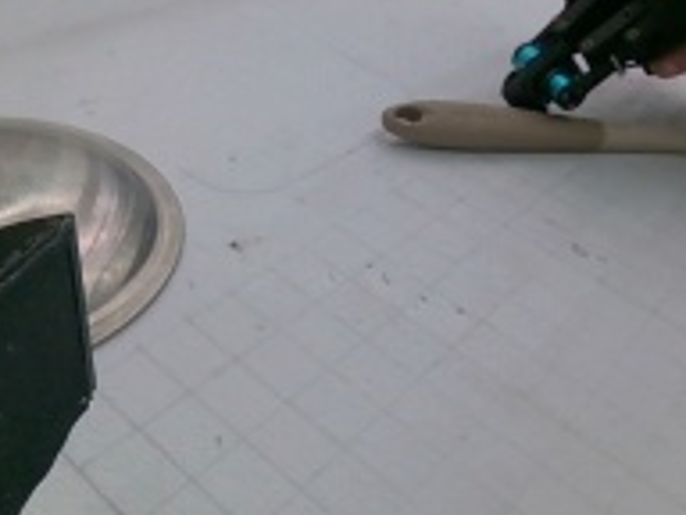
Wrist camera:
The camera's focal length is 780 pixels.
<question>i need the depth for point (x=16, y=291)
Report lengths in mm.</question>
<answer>It's 75 millimetres away.</answer>
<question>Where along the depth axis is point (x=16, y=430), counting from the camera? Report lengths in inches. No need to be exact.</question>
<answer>Roughly 3 inches.</answer>
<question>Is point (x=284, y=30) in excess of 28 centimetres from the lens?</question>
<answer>yes</answer>
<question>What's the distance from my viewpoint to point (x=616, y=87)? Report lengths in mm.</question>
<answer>Roughly 479 millimetres from the viewpoint.</answer>
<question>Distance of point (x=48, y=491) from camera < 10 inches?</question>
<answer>yes</answer>
